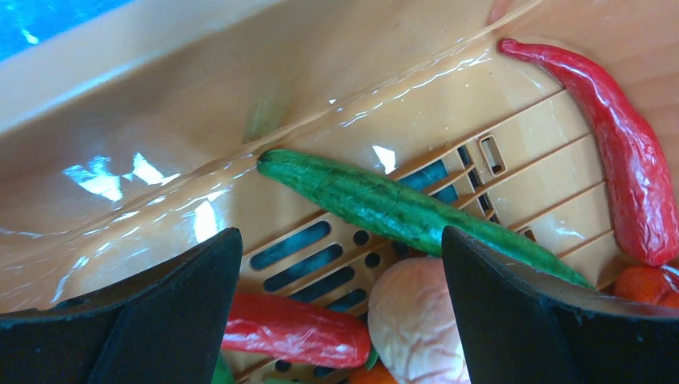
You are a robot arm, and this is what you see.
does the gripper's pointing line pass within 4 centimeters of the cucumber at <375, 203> Yes
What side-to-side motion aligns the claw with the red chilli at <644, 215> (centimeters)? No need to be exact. Right 17 centimeters
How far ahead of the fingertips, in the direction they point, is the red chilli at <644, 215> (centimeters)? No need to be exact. 3 centimeters
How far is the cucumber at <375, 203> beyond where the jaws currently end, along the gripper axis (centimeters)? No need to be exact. 2 centimeters
